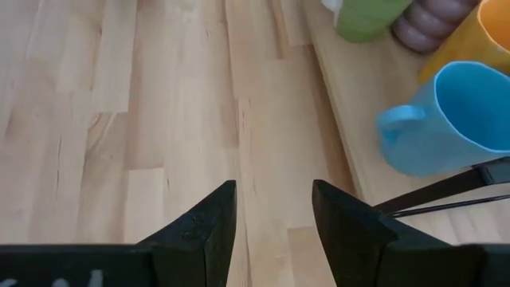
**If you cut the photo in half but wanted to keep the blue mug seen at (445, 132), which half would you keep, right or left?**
Right

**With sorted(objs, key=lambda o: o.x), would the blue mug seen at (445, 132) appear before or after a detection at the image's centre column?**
After

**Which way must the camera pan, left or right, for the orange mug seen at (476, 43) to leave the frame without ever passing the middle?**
Left

